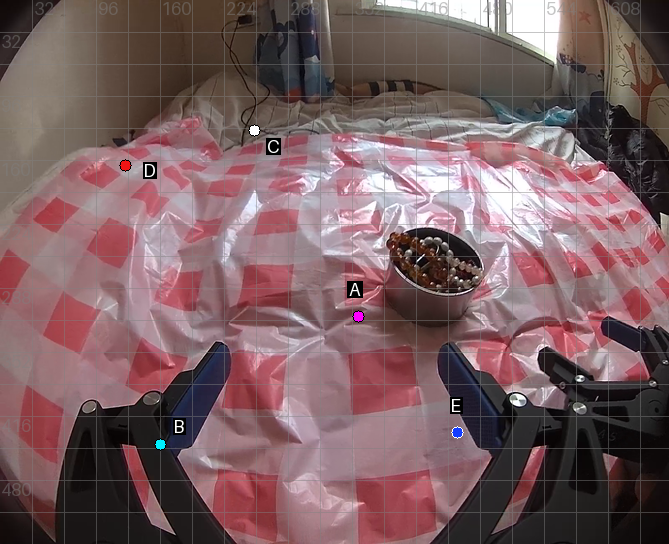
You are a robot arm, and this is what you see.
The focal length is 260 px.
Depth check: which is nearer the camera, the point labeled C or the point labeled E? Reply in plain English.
Measured from the camera, the closer of the point labeled C and the point labeled E is the point labeled E.
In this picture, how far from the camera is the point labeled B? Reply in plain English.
The range from the camera to the point labeled B is 5 cm.
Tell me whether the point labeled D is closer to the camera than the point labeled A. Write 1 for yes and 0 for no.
0
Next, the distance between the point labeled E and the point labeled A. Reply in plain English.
The distance of the point labeled E from the point labeled A is about 14 cm.
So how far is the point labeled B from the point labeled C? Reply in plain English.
The point labeled B and the point labeled C are 77 cm apart.
